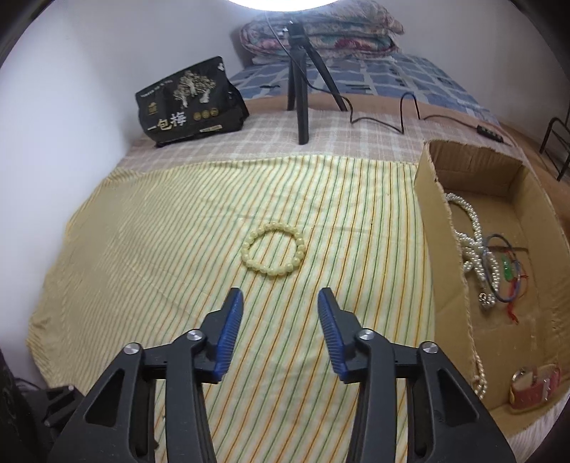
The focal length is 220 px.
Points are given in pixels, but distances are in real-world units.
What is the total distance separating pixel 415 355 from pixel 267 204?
207 millimetres

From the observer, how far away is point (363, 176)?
23.9 cm

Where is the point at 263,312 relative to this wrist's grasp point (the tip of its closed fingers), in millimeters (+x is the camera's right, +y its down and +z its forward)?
(-15, 27, 47)

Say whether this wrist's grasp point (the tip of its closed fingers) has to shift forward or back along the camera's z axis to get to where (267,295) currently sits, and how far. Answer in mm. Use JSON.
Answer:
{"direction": "forward", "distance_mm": 55}

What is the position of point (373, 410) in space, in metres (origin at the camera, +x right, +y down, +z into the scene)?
(0.026, 0.048, 0.042)

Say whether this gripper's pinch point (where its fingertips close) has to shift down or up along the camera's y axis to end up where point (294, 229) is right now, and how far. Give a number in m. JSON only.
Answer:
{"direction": "up", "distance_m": 0.043}

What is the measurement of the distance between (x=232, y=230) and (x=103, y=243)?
0.797ft

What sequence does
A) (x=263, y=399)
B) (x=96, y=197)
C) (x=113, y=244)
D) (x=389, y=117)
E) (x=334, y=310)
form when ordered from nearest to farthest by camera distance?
(x=334, y=310) < (x=263, y=399) < (x=113, y=244) < (x=389, y=117) < (x=96, y=197)

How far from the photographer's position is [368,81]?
0.494m

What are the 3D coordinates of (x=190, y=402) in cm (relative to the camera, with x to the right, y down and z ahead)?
(-2.6, 4.7, 4.5)

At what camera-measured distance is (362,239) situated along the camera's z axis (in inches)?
7.66

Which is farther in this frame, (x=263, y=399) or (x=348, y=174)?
(x=348, y=174)

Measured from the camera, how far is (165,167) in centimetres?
35.3

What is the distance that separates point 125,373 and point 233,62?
3.878ft

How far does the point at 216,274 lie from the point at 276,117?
318 mm

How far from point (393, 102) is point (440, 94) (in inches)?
11.26

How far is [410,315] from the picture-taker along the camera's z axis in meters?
0.146

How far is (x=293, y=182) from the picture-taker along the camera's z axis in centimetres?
25.4

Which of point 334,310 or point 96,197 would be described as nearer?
point 334,310

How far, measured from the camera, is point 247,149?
12.66 inches

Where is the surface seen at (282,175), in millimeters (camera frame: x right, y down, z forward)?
(2, -76, 267)

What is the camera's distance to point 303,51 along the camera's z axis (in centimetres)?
24.0

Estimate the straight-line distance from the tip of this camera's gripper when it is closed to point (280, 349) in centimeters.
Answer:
5.8

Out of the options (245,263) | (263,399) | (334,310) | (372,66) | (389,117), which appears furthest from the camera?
(372,66)

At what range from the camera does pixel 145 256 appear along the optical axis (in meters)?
0.240

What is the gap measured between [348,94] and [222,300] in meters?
0.469

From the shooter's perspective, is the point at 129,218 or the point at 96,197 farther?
the point at 96,197
